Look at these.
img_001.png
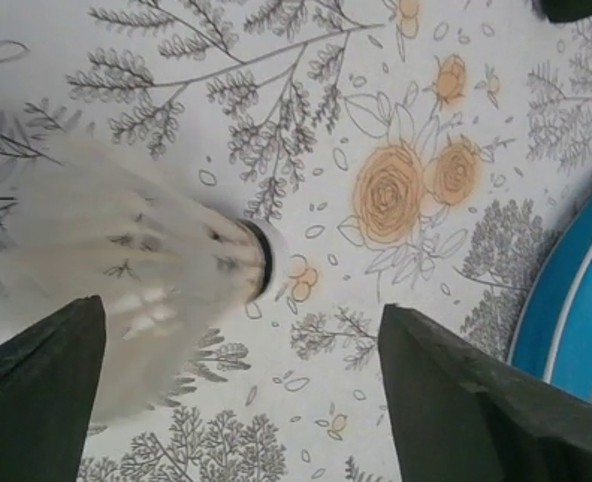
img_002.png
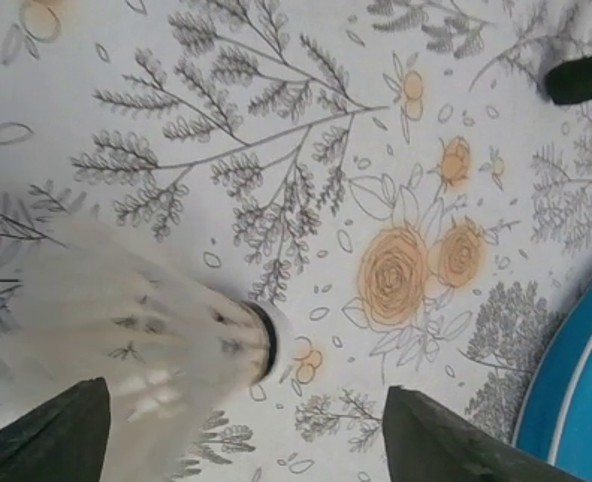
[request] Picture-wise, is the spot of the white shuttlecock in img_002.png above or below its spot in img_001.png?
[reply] Below.
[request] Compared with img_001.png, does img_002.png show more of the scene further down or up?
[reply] Up.
